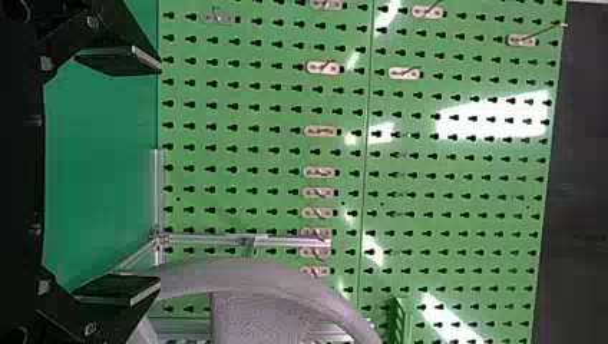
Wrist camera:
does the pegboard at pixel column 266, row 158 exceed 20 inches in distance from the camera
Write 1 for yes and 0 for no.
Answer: 1
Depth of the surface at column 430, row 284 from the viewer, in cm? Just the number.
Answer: 81.0
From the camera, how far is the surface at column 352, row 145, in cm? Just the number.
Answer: 76.1
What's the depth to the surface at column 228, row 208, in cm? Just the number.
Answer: 74.8
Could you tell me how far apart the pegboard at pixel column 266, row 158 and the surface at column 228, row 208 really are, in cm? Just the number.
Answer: 15.1
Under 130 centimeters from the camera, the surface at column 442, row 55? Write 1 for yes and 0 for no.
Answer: 1
